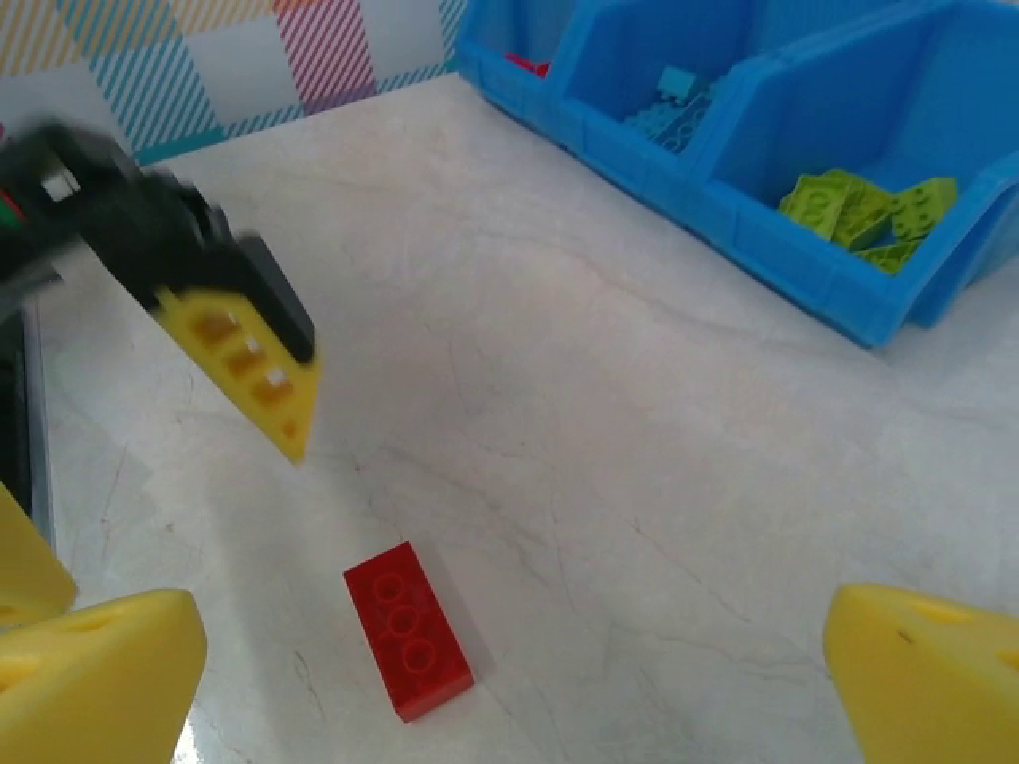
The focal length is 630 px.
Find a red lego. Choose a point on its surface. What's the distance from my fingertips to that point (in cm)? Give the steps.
Where the fingertips would meet: at (512, 620), depth: about 9.3 cm
Red lego: at (409, 629), depth: about 25.5 cm
Forward = object depth - fingertip depth = 25.5 - 9.3 = 16.2 cm
Right of the fingertips: about -3.9 cm
Down from the fingertips: about 6.5 cm
Straight-line distance = sqrt(forward^2 + right^2 + down^2) = sqrt(16.2^2 + (-3.9)^2 + 6.5^2) = 17.9 cm
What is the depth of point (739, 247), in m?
0.391
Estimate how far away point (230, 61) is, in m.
0.610
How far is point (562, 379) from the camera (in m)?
0.366
